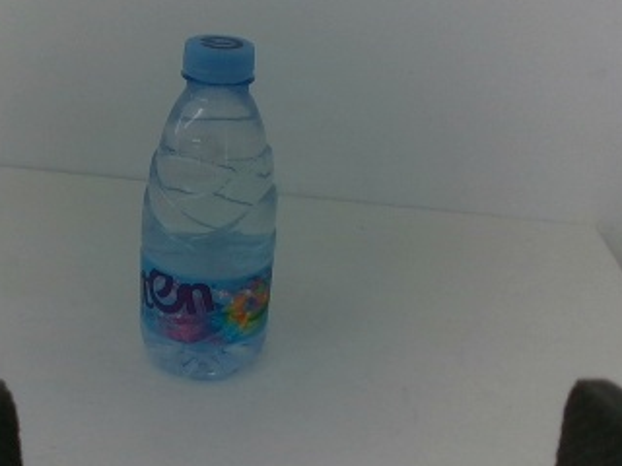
Euclidean the blue cap near (218, 57)–the bottle near (210, 195) = 6.2 centimetres
estimated depth of the blue cap = 37.9 centimetres
the blue cap breadth = 3.0 centimetres
the bottle near (210, 195) width = 6.2 centimetres
longest side of the bottle near (210, 195) = 16.7 centimetres
distance camera to the bottle near (210, 195) = 39.7 centimetres
